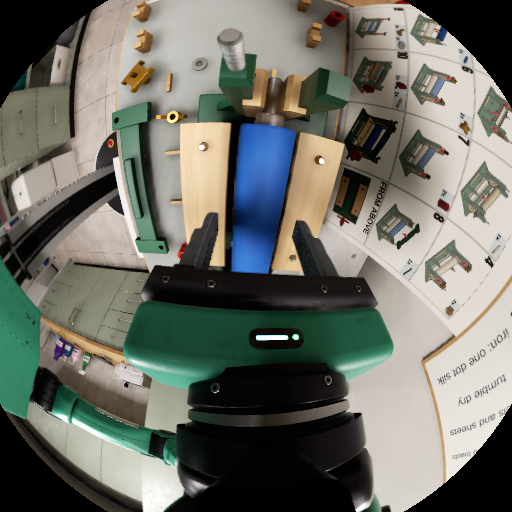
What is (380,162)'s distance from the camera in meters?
0.17

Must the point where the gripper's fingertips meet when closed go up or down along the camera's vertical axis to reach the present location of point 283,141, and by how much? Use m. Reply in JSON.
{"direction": "up", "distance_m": 0.052}

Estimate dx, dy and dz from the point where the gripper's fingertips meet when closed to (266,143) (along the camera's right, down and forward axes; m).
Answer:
(0.006, -0.049, -0.057)

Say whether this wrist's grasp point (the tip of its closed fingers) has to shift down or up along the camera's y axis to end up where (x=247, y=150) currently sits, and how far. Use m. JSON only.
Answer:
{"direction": "up", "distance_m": 0.047}

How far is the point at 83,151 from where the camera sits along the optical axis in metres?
0.74

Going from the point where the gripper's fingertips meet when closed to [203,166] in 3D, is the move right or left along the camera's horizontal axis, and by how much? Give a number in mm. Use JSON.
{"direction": "left", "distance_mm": 54}

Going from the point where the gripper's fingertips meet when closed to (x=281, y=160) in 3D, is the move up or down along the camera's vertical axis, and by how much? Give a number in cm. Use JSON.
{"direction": "up", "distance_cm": 4.1}

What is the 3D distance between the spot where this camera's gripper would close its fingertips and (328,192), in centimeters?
9.2

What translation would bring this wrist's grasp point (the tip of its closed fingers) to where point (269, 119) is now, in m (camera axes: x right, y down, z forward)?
(0.009, -0.070, -0.060)

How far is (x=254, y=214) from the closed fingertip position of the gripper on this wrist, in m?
0.02

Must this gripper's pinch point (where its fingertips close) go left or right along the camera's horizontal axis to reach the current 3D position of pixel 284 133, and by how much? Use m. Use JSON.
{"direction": "right", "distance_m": 0.019}

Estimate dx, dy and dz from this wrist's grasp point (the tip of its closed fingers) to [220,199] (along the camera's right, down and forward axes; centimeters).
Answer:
(-3.9, -3.2, 2.1)

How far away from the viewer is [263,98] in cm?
8.4

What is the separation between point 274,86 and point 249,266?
0.16 meters

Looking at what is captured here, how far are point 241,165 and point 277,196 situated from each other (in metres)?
0.04

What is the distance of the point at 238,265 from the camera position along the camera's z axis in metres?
0.18

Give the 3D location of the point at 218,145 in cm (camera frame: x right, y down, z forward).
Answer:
(-3.6, -10.6, 14.6)

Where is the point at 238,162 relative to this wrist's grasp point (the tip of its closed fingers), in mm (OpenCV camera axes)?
(-14, -45, -36)

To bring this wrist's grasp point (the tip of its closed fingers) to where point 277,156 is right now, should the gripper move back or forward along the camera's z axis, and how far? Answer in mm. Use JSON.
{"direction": "back", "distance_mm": 50}

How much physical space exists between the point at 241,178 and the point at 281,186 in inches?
1.26
